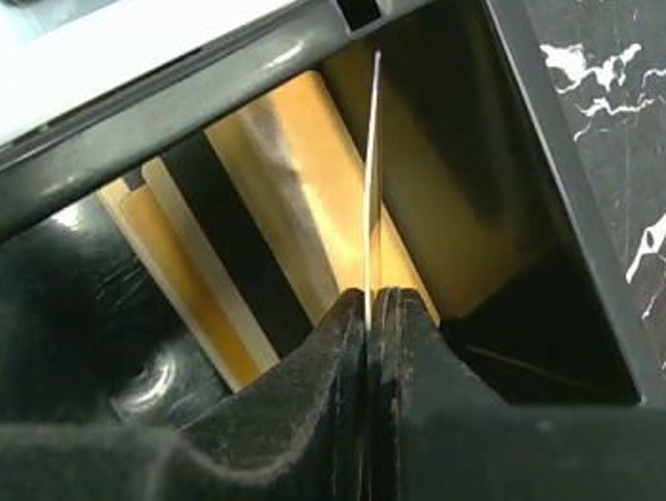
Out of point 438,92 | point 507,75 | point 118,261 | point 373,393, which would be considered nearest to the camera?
point 373,393

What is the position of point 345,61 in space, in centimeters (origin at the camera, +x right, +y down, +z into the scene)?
(0.3, -4.7, 18.5)

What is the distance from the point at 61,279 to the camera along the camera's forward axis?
180mm

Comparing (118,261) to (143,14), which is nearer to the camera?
(143,14)

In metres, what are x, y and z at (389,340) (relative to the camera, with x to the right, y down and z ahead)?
(0.008, 0.013, 0.108)

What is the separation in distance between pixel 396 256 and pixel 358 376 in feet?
0.407

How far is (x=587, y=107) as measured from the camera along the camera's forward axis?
0.839ft

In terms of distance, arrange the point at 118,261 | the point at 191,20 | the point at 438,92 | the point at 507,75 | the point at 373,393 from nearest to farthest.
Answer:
the point at 373,393, the point at 191,20, the point at 507,75, the point at 438,92, the point at 118,261

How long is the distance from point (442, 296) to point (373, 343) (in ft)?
0.372

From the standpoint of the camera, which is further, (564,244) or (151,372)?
(151,372)

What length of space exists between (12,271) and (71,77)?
0.272 ft

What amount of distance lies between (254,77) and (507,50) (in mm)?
52

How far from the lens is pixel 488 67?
14.4cm

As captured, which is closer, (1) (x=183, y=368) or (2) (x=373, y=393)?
(2) (x=373, y=393)

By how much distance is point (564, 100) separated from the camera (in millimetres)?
251

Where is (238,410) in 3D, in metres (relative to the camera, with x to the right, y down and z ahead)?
(-0.010, 0.017, 0.085)

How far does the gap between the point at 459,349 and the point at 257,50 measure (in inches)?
5.17

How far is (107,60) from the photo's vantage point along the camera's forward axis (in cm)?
10.8

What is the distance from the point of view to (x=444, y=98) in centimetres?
16.3

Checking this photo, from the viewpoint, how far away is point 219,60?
113 millimetres

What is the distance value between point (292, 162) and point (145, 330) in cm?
5.6

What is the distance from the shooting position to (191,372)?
19.5 centimetres

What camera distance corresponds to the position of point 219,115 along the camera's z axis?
0.115 m
